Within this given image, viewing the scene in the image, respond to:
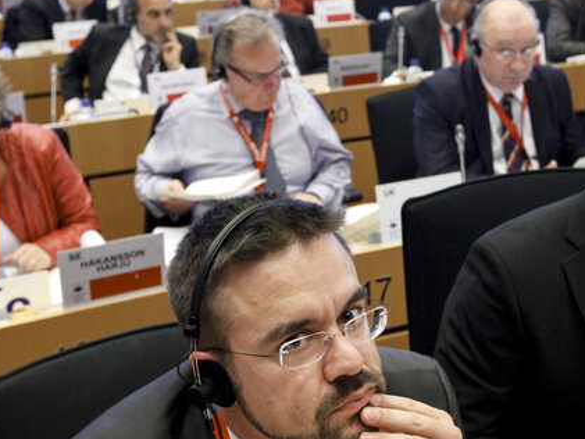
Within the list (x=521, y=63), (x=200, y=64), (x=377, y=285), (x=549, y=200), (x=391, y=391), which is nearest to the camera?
(x=391, y=391)

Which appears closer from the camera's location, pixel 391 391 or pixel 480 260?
pixel 391 391

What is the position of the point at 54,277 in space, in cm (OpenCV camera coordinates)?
(-65, 16, 251)

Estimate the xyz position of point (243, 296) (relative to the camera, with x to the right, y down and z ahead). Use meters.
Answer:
(-0.06, 0.09, 1.07)

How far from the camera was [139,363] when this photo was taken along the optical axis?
1429mm

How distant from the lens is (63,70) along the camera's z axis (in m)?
5.24

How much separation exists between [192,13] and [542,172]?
6.10 m

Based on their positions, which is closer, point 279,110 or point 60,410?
point 60,410

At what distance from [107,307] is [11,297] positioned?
0.23m

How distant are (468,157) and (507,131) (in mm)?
188

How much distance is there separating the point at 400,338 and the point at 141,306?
84 cm

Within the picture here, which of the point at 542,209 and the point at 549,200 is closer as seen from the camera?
the point at 542,209

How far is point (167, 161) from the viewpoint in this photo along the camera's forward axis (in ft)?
10.7

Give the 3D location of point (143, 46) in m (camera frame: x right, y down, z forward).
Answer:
(-0.83, -0.96, 5.01)

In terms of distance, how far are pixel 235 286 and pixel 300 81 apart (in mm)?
3657

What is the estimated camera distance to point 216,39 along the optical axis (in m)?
3.18

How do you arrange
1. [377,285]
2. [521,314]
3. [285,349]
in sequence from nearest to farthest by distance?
[285,349] → [521,314] → [377,285]

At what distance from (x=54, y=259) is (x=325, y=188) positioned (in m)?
1.01

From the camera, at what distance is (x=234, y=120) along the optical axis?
3247 mm

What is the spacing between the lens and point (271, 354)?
1.05m

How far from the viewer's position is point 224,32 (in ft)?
10.3

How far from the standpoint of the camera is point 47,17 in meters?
6.69

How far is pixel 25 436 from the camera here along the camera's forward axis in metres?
1.35
